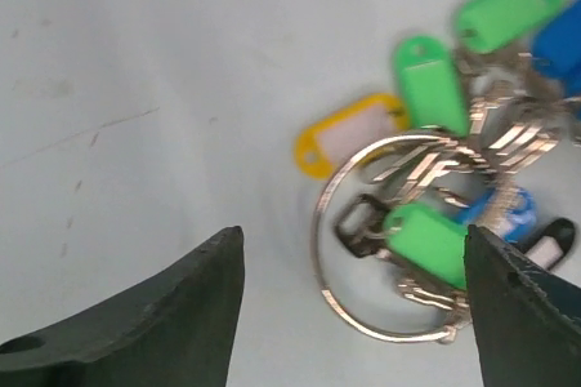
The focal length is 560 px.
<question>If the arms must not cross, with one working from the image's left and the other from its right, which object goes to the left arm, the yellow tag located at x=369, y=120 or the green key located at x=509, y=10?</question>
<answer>the yellow tag</answer>
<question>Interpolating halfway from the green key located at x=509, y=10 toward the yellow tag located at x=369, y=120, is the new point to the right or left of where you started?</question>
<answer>left</answer>
